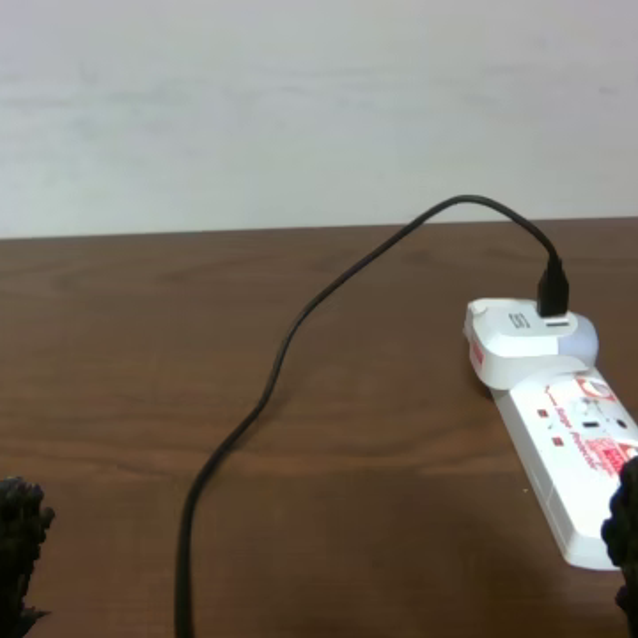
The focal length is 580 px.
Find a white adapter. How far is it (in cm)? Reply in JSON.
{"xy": [576, 435], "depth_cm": 30.0}
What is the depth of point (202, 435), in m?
0.35
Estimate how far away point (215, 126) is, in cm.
56.0
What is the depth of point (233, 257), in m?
0.56
